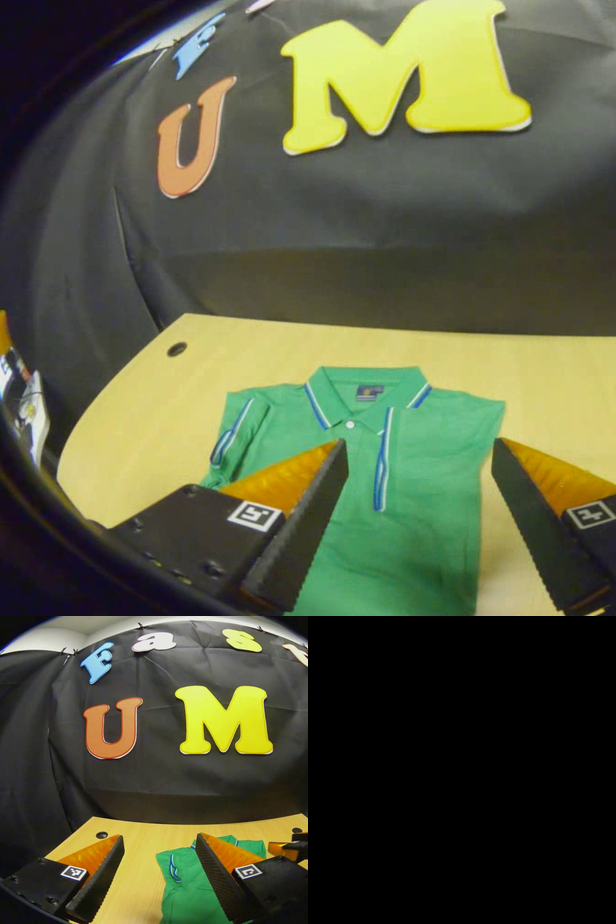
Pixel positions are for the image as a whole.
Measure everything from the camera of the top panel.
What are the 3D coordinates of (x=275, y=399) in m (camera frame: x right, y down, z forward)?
(-0.054, 0.148, 0.415)

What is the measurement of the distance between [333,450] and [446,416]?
23.0cm

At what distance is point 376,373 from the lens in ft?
1.31

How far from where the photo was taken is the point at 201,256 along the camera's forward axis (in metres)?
0.62

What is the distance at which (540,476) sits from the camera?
0.224 ft

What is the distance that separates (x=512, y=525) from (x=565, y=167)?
0.43m

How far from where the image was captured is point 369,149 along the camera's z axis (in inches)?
12.65

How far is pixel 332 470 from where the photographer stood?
11.8cm

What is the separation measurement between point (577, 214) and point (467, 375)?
28.4 centimetres

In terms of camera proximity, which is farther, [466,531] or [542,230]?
[542,230]

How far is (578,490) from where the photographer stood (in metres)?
0.05

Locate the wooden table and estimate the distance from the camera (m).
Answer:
(565, 365), 0.286 m

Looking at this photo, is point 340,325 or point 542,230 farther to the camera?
point 340,325

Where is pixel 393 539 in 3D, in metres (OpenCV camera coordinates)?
(0.048, 0.240, 0.183)

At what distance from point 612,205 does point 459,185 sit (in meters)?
0.19

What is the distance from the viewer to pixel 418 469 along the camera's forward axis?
0.24 meters

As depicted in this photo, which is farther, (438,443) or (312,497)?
(438,443)

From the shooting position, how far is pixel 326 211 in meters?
0.40
